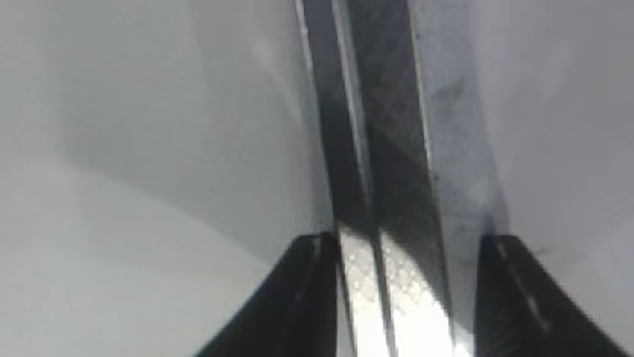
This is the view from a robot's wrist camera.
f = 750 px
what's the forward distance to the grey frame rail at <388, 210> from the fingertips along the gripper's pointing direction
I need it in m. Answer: 0.006
